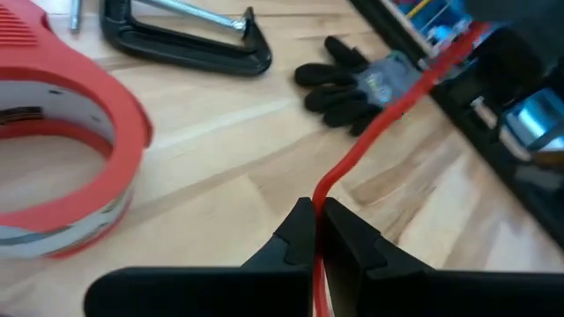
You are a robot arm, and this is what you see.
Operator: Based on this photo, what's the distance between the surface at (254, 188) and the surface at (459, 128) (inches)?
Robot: about 15.5 inches
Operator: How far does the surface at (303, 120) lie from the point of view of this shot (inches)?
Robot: about 11.5 inches
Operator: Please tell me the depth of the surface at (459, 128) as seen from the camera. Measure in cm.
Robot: about 46.0 centimeters
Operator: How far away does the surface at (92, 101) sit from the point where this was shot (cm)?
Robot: about 15.0 centimeters
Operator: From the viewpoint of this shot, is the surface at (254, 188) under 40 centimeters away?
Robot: yes
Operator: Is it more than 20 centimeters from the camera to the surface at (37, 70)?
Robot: no
